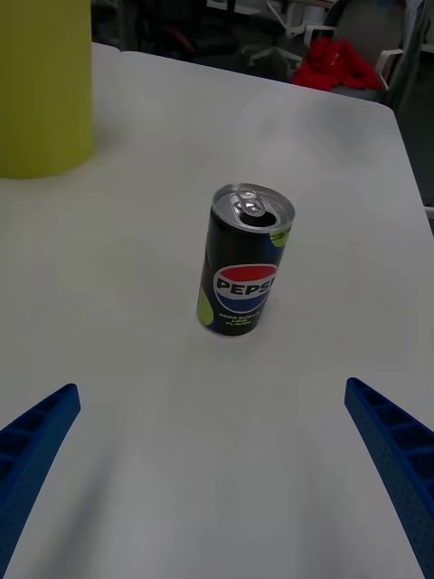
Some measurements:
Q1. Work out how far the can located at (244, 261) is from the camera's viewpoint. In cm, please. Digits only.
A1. 21.9

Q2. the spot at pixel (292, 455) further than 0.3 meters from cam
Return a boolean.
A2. False

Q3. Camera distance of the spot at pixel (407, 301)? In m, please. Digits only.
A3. 0.331

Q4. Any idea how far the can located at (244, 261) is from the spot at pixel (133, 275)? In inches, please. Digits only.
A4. 5.1

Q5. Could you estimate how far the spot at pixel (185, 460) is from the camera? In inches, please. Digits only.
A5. 8.3

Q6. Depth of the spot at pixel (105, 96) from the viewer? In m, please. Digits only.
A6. 0.588

